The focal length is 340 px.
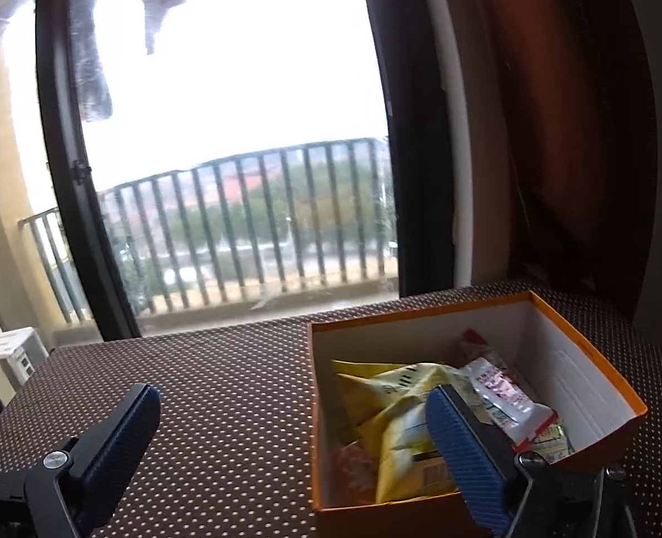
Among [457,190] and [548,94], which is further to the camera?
[457,190]

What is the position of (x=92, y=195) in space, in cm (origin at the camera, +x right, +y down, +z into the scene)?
(-53.9, -18.0, 64.0)

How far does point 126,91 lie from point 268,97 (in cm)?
32.6

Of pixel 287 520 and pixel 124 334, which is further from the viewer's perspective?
pixel 124 334

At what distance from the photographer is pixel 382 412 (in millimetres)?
242

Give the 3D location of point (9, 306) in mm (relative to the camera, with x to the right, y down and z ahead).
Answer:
(-2204, 212, 1590)

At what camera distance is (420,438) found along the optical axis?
0.673 feet

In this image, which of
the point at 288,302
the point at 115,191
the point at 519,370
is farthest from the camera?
the point at 288,302

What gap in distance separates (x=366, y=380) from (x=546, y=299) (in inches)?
19.69

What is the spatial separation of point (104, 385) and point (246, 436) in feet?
0.96

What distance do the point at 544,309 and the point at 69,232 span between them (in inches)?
34.97

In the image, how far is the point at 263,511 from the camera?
269 mm

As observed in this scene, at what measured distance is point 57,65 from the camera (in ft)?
1.54

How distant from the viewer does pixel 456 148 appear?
0.66 meters

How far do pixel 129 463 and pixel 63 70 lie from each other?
838 millimetres

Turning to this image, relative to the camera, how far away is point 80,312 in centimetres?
203.0

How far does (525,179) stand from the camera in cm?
55.5

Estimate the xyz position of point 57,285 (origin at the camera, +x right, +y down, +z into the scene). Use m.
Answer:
(-1.945, 0.080, 1.901)

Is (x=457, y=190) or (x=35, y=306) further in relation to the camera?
(x=35, y=306)

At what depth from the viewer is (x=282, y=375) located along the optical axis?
18.65 inches

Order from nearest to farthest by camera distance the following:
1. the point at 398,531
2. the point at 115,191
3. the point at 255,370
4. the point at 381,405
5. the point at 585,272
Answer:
the point at 398,531 → the point at 381,405 → the point at 255,370 → the point at 585,272 → the point at 115,191

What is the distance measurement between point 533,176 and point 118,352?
84.9cm

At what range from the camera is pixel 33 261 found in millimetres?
1750
